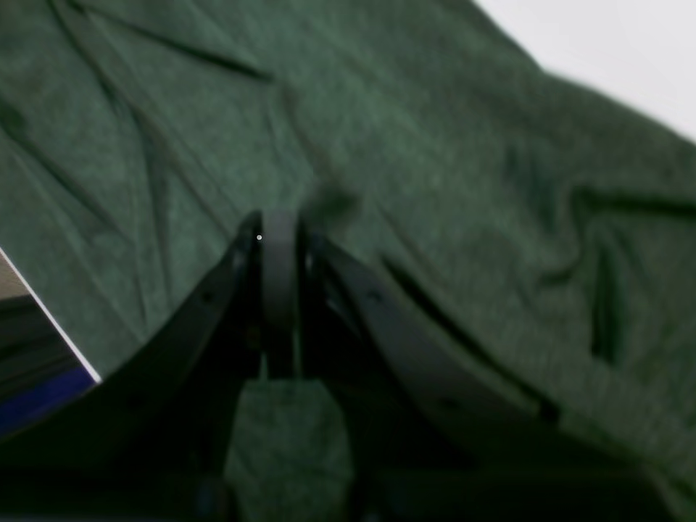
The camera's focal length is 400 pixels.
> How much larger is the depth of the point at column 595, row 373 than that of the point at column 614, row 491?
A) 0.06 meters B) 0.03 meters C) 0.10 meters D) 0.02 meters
C
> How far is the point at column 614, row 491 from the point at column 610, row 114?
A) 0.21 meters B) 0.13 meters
B
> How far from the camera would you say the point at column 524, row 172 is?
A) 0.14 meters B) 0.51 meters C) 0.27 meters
A
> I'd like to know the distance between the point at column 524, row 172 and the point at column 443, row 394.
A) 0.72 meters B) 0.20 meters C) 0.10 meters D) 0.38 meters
C
